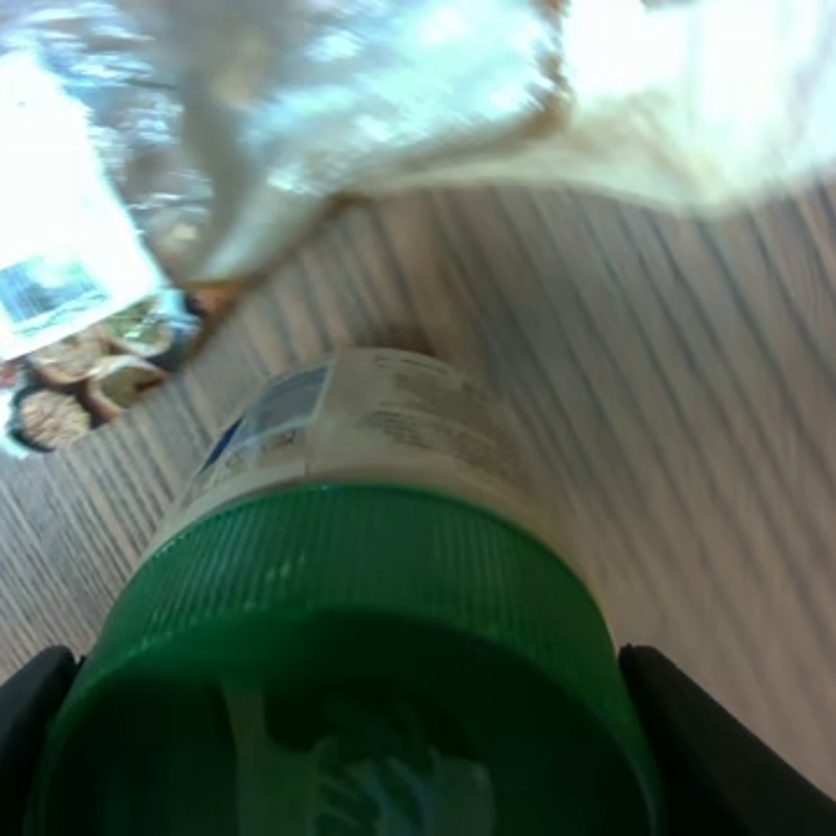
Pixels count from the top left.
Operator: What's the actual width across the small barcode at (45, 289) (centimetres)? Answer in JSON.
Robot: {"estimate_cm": 1.3}
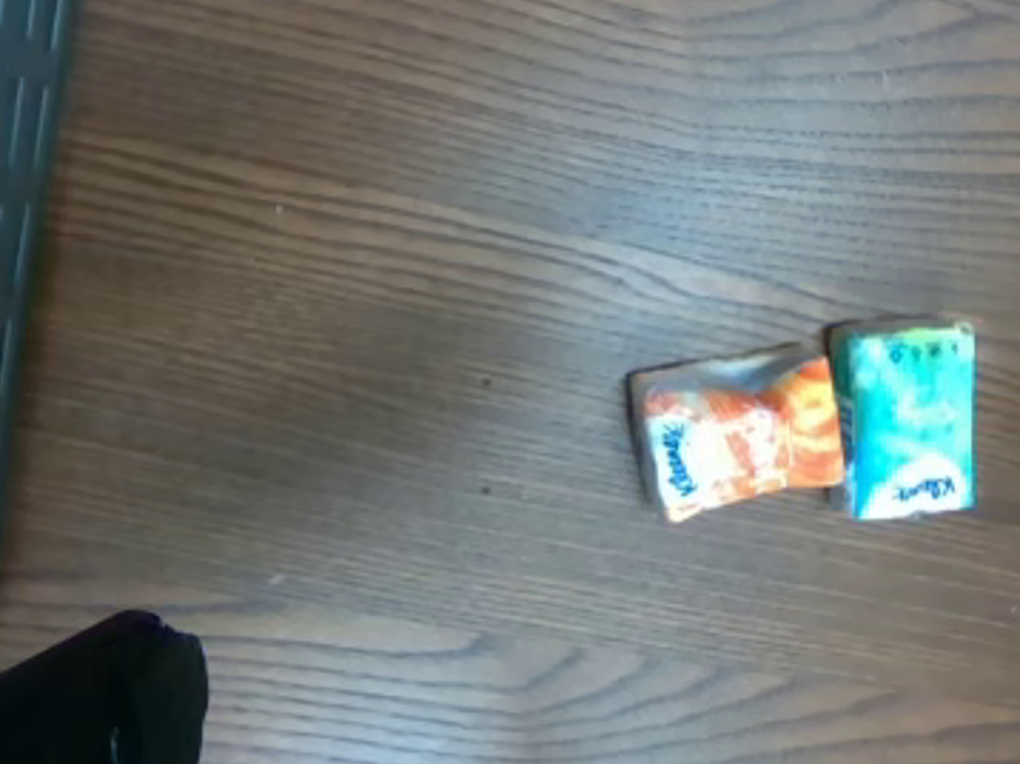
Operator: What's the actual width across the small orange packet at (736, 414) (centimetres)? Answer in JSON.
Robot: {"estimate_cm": 7.5}
